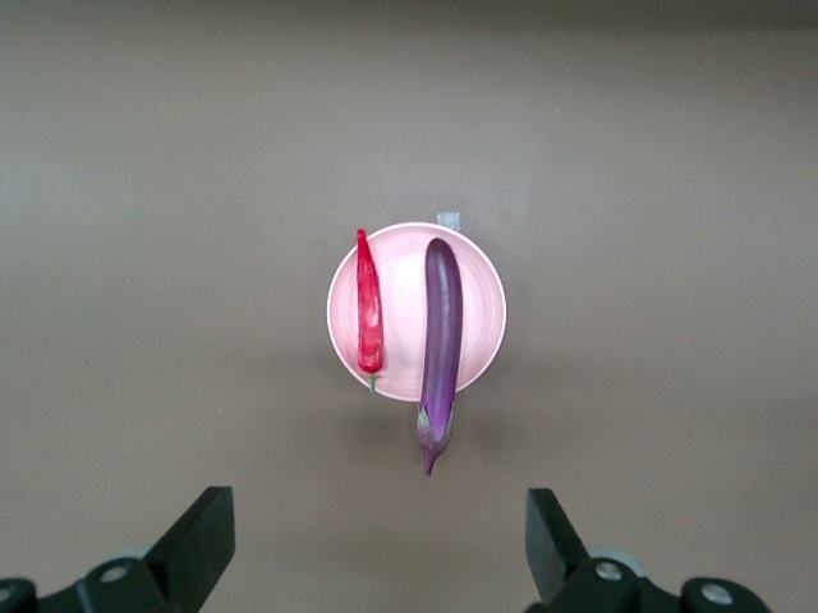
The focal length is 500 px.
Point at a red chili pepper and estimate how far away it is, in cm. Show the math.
Pixel: (371, 316)
Opposite edges: (369, 249), (371, 391)
Span in the image = √((371 − 369)² + (391 − 249)²) = 142 px
Physical span ≈ 15.9 cm
Depth = focal length × physical span / span in the image = 500 × 15.9 / 142 = 56.0 cm
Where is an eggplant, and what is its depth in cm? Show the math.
Pixel: (444, 287)
Opposite edges: (435, 462), (446, 242)
Span in the image = √((446 − 435)² + (462 − 242)²) = 220 px
Physical span ≈ 24.4 cm
Depth = focal length × physical span / span in the image = 500 × 24.4 / 220 = 55.5 cm
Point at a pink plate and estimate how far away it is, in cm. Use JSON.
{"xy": [399, 245], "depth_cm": 56.3}
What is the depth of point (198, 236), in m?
0.58
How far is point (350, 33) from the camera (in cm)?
54.8
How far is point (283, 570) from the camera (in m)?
0.61
